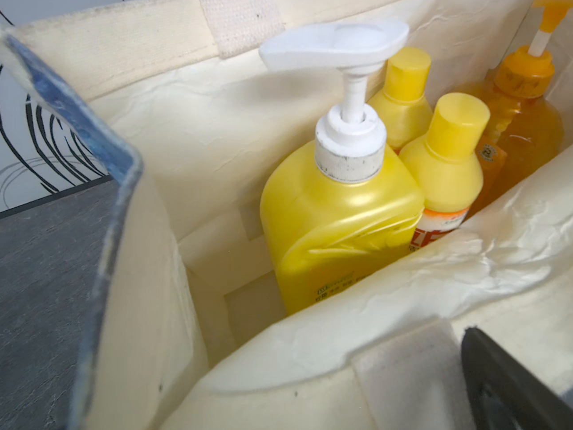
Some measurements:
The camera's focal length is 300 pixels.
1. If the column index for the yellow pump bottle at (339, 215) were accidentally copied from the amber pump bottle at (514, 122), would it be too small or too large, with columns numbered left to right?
too large
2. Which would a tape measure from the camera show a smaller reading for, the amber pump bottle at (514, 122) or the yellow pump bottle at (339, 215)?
the yellow pump bottle
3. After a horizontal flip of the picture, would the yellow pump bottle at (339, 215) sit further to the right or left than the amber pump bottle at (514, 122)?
right
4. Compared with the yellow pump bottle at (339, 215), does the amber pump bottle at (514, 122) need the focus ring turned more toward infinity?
yes
